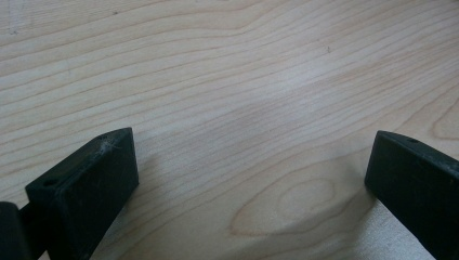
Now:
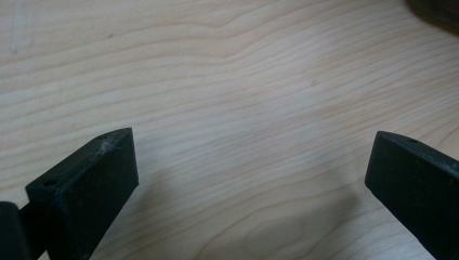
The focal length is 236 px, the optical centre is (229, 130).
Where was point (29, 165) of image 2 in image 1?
[45, 144]
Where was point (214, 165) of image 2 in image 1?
[239, 133]
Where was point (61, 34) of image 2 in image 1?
[62, 12]
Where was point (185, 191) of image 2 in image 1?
[212, 160]
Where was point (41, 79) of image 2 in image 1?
[47, 58]
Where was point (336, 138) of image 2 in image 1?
[356, 101]
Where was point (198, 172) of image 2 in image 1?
[223, 141]
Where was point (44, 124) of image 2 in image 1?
[56, 102]
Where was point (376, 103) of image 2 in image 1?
[391, 66]
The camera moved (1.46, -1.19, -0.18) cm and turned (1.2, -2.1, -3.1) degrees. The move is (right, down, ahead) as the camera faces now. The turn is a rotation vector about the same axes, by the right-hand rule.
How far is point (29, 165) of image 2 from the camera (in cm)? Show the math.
In image 1: (45, 144)
Lens distortion: small
With the camera's turn undone = (45, 144) rotated by (-1.2, 2.1, 3.1) degrees = (58, 139)
Shift in x = 58 - 29 = 29 px
Pixels from centre = 58 - 229 = -171 px
Depth = (focal length * move right - pixels from centre * move ahead) / shift = (236 * 1.46 - (-171) * (-0.18)) / 29 = (344.56 - 30.78) / 29 = 313.78 / 29 = 10.8 cm
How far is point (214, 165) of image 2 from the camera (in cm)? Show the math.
In image 1: (239, 133)
Lens distortion: small
With the camera's turn undone = (239, 133) rotated by (-1.2, 2.1, 3.1) degrees = (247, 139)
Shift in x = 247 - 214 = 33 px
Pixels from centre = 247 - 229 = 18 px
Depth = (focal length * move right - pixels from centre * move ahead) / shift = (236 * 1.46 - 18 * (-0.18)) / 33 = (344.56 - (-3.24)) / 33 = 347.8 / 33 = 10.5 cm
